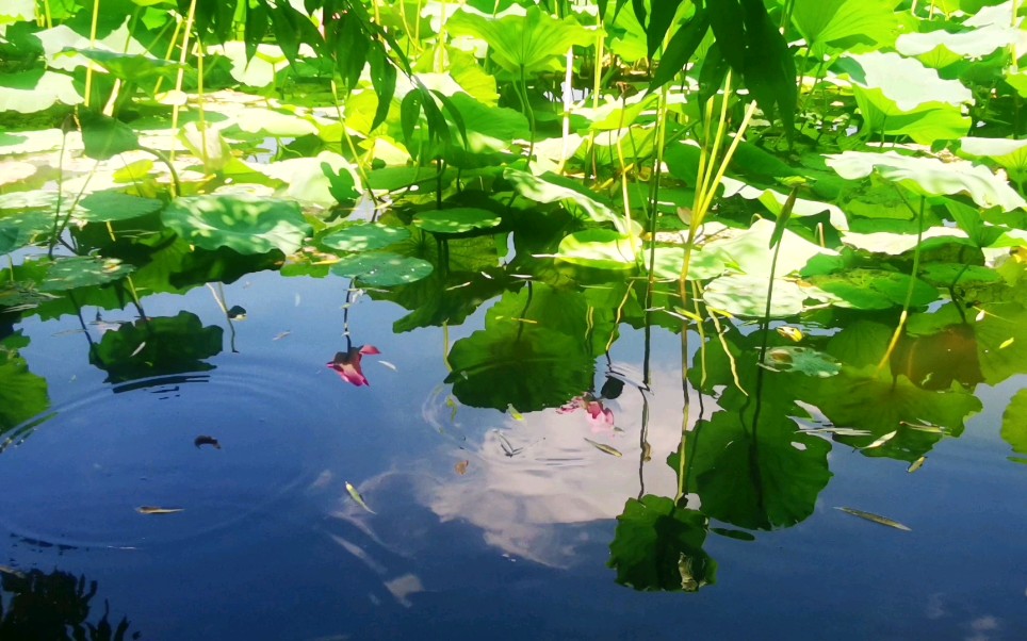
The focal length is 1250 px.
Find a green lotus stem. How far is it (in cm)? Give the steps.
Pixel: (909, 291)
Edge pixels: (877, 372), (924, 199)
Apparent span = √((924 − 877)² + (372 − 199)²) = 179 px
Real span ≈ 36.9 cm
Depth = focal length × real span / apparent span = 1250 × 36.9 / 179 = 257.7 cm
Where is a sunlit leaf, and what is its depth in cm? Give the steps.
Pixel: (238, 223)
Edge pixels: (161, 215), (309, 229)
Apparent span = √((309 − 161)² + (229 − 215)²) = 149 px
Real span ≈ 35.0 cm
Depth = focal length × real span / apparent span = 1250 × 35.0 / 149 = 293.6 cm
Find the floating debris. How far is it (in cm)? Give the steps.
Pixel: (875, 519)
Edge pixels: (835, 507), (912, 529)
Apparent span = √((912 − 835)² + (529 − 507)²) = 80 px
Real span ≈ 12.9 cm
Depth = focal length × real span / apparent span = 1250 × 12.9 / 80 = 201.6 cm
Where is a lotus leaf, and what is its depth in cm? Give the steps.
Pixel: (364, 236)
Edge pixels: (321, 241), (409, 232)
Apparent span = √((409 − 321)² + (241 − 232)²) = 88 px
Real span ≈ 21.7 cm
Depth = focal length × real span / apparent span = 1250 × 21.7 / 88 = 308.2 cm
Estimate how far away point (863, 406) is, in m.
2.323
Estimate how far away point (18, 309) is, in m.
2.613
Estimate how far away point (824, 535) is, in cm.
197.2
